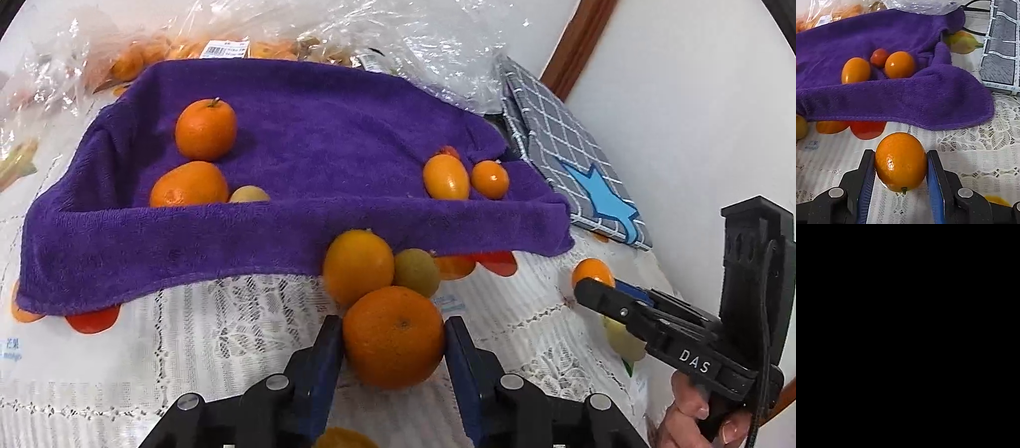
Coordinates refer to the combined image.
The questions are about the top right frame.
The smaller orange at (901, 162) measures 3.1 centimetres across.
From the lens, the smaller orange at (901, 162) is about 10.4 centimetres away.
